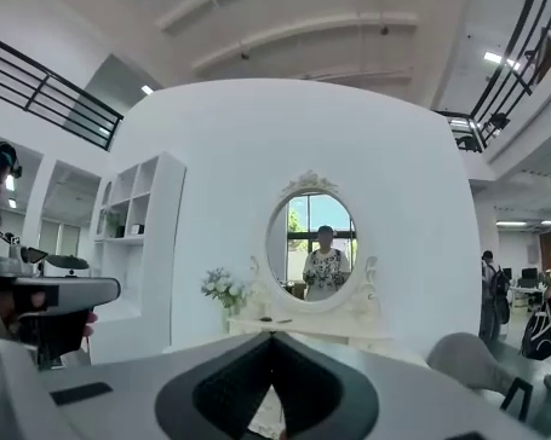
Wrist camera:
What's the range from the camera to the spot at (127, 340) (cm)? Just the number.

79.3

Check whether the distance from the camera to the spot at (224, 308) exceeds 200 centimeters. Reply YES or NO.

NO.

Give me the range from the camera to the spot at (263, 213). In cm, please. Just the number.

103.0

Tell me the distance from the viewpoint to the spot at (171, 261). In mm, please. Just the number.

1196

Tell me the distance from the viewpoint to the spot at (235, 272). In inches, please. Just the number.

38.9

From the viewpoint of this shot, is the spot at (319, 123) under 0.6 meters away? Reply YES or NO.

NO.

